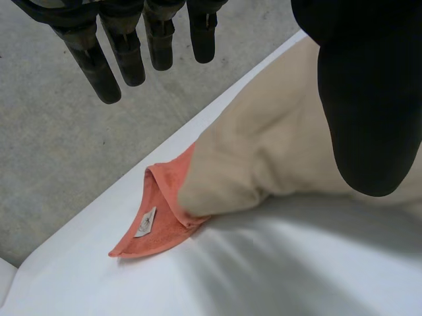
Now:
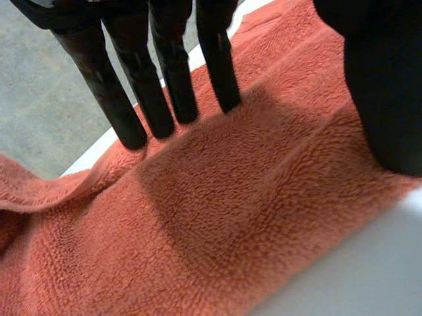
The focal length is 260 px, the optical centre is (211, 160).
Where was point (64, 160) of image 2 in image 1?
[58, 224]
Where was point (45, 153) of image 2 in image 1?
[43, 219]
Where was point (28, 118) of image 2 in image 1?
[35, 194]
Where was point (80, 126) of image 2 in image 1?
[73, 199]
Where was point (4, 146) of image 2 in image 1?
[14, 214]
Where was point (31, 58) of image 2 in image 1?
[44, 154]
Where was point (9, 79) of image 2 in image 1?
[26, 168]
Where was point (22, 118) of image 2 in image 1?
[31, 194]
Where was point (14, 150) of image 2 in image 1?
[21, 217]
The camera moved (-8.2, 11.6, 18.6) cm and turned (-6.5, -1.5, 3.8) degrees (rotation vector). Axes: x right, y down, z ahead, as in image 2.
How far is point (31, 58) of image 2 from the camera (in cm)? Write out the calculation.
In image 1: (44, 154)
Lens distortion: small
With the camera's turn undone = (44, 154) rotated by (6.5, 1.5, -3.8) degrees = (51, 135)
Disparity in y = 135 - 58 = 77 px
Pixels from centre = 135 - 160 = -25 px
Depth = (focal length * move down - pixels from centre * move ahead) / disparity = (260 * 11.6 - (-25) * 18.6) / 77 = (3016 - (-465)) / 77 = 3481 / 77 = 45.2 cm
